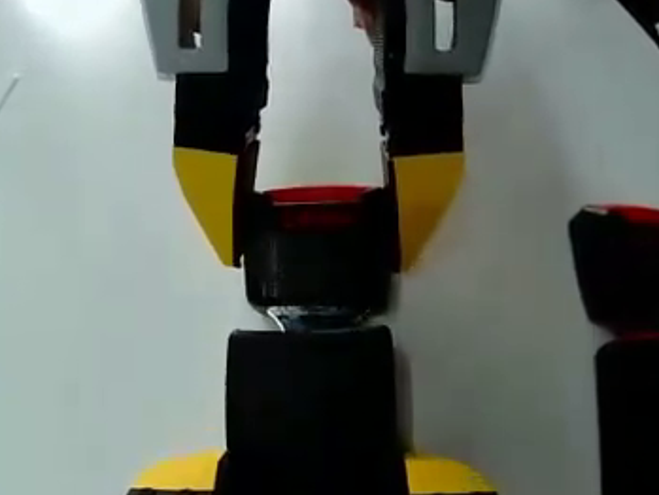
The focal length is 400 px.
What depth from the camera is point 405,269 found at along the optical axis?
0.140m

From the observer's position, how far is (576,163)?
0.172 metres

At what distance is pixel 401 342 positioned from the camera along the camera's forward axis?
14.2 centimetres

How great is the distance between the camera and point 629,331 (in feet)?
0.396

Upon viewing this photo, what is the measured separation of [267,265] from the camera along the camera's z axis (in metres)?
0.136

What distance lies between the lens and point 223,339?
14.6 cm

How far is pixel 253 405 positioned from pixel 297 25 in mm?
226

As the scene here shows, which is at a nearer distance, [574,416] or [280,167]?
[574,416]

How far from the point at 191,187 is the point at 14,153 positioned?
0.198m

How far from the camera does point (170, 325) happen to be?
0.150m

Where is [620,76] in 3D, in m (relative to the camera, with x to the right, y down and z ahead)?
(0.201, -0.119, 0.204)

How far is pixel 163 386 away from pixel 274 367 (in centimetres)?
6.0

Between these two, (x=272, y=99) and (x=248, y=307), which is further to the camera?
(x=272, y=99)

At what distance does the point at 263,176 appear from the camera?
0.583ft

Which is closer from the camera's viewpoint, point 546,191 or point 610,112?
point 546,191

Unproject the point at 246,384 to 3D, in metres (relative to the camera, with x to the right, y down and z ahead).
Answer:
(-0.023, 0.039, 0.108)

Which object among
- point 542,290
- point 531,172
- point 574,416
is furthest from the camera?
point 531,172

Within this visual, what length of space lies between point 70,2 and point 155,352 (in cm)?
41.8

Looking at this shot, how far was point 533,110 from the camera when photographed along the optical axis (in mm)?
189

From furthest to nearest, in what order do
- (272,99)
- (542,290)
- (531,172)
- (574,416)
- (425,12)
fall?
1. (272,99)
2. (531,172)
3. (542,290)
4. (574,416)
5. (425,12)

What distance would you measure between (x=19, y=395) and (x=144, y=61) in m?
0.219

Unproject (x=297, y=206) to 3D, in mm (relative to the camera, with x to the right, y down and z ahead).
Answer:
(-11, -14, 135)

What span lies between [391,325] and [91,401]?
0.127 metres
